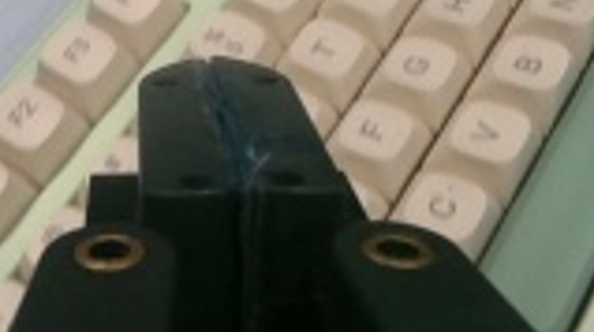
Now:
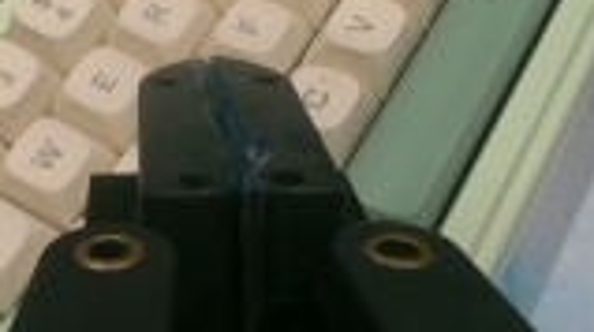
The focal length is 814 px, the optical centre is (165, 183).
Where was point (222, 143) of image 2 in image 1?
on the gripper
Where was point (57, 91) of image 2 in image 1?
hidden
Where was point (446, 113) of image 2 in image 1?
[575, 226]
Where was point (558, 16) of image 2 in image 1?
out of view
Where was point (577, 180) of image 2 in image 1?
out of view
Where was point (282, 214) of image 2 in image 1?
on the gripper
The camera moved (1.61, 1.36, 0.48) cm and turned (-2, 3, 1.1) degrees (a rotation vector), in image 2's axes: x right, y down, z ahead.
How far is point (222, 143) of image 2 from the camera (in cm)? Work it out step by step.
Match in image 1: it moves with the camera, so can't triangulate
Depth: about 8.7 cm
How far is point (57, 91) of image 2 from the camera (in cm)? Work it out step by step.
Match in image 1: hidden, so can't triangulate
Depth: about 16.1 cm
